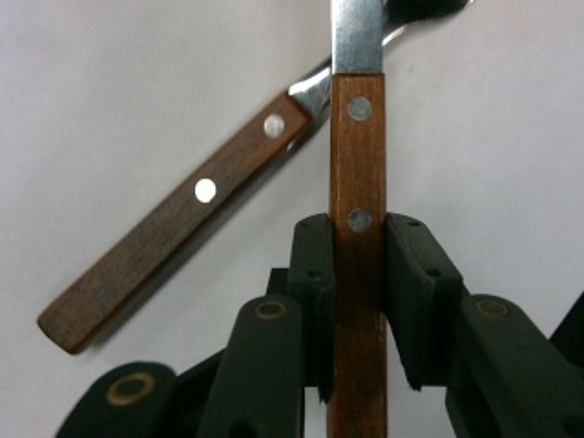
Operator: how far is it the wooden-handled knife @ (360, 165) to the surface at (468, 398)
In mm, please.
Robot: 50 millimeters
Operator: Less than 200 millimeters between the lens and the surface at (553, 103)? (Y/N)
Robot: Y
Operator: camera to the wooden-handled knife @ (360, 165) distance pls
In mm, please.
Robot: 86 millimeters
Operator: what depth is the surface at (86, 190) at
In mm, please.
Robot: 126 millimeters
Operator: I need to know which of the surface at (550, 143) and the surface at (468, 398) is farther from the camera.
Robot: the surface at (550, 143)
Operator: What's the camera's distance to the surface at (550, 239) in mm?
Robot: 121 millimeters
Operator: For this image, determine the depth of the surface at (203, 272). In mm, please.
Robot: 124 millimeters
